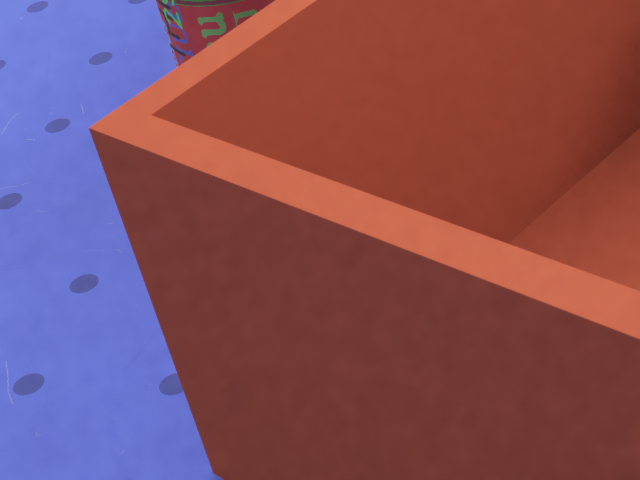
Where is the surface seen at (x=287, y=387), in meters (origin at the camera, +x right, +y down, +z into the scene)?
(-0.008, 0.037, 0.410)

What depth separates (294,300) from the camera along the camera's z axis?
382 millimetres

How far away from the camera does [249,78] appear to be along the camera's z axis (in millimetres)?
425

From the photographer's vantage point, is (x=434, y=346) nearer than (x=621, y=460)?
No

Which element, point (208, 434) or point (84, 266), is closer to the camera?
point (208, 434)

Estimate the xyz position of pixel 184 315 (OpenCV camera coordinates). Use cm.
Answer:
(-3.5, 2.0, 42.9)

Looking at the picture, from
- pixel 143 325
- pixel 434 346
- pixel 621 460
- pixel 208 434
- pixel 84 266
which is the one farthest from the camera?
pixel 84 266

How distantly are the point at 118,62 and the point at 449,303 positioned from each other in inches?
15.11

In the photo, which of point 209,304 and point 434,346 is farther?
point 209,304

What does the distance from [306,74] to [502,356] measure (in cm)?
13.2

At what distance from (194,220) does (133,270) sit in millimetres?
176

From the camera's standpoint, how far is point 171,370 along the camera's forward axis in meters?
0.518

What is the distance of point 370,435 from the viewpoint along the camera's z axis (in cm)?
39.3

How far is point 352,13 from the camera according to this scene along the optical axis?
44.5cm

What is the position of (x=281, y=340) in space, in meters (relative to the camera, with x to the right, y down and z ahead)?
(-0.009, 0.024, 0.398)

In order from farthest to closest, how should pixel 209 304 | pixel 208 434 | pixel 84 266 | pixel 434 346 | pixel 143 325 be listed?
pixel 84 266, pixel 143 325, pixel 208 434, pixel 209 304, pixel 434 346

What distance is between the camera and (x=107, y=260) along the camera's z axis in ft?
1.887

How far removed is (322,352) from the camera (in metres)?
0.387

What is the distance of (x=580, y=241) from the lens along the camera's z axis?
0.519 m

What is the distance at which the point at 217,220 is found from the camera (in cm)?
38.7

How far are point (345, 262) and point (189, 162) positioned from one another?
0.050 meters

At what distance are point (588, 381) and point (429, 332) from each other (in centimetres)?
4.3

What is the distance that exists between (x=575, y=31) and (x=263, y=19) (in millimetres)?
130
